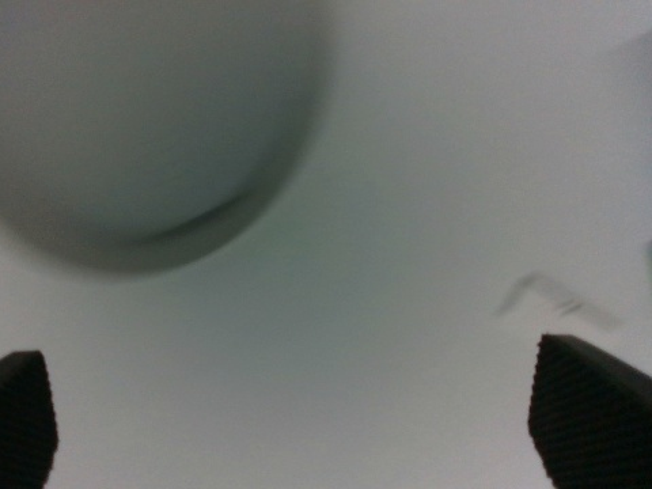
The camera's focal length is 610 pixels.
Euclidean distance to the grey bowl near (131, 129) from fingertips: 23cm
